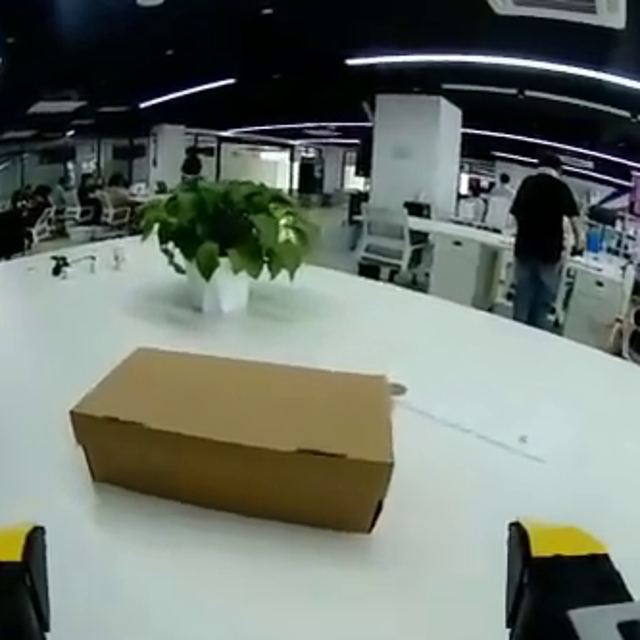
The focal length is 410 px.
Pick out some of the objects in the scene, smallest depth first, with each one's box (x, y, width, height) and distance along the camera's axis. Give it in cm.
brown cardboard box: [71, 348, 321, 184]; 32.9 cm
green potted plant: [140, 181, 177, 132]; 76.5 cm
white desk: [409, 217, 223, 131]; 284.3 cm
white office chair: [356, 204, 67, 77]; 331.8 cm
white office chair: [29, 206, 27, 40]; 472.6 cm
white office chair: [98, 190, 35, 41]; 521.3 cm

